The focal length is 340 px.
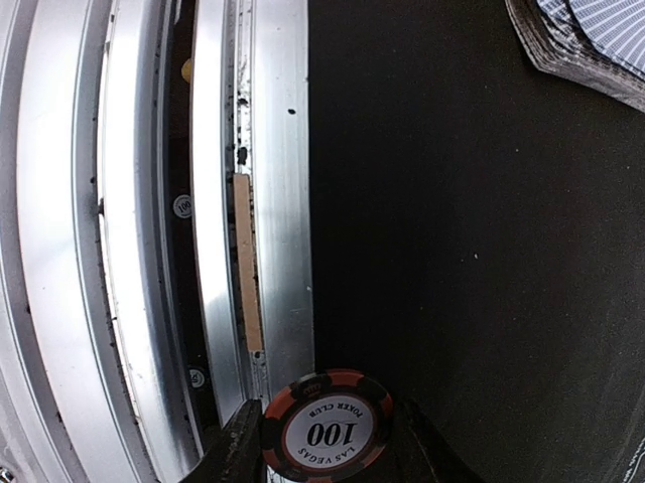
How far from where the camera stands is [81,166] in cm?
7.1

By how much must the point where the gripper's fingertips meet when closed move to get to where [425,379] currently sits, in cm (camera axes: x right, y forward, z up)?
(2.9, 0.0, 1.0)

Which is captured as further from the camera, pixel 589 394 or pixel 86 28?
pixel 589 394

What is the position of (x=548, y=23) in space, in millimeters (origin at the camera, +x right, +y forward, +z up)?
(64, 70, 61)

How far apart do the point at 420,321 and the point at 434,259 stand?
0.058 ft

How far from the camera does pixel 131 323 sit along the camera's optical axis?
78 millimetres

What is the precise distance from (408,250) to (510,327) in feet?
0.156

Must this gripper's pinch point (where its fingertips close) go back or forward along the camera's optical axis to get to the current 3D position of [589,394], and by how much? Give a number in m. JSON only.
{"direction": "forward", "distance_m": 0.021}

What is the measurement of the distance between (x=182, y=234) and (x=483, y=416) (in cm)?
11.3

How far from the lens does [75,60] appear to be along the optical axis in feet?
0.217

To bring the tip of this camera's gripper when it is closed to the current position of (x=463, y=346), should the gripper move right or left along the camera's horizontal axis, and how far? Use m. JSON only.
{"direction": "right", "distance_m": 0.041}

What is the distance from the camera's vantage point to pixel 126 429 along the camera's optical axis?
0.080m

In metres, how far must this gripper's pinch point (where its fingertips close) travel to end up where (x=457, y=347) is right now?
0.043

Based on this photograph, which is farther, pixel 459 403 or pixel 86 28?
pixel 459 403

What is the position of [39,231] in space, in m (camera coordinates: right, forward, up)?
(-0.075, 0.069, 0.002)

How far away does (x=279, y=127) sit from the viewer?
0.261 ft

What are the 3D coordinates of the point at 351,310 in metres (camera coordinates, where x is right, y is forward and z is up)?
(0.007, 0.087, -0.018)

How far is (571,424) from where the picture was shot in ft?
0.377

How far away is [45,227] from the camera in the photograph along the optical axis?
7.0 cm

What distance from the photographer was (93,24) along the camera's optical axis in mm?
66

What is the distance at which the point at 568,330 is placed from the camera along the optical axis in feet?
0.345

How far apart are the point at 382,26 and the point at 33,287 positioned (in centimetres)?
11.9

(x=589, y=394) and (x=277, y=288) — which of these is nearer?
(x=277, y=288)

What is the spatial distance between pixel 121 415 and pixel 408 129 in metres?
0.114

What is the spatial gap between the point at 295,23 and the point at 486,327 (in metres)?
0.102
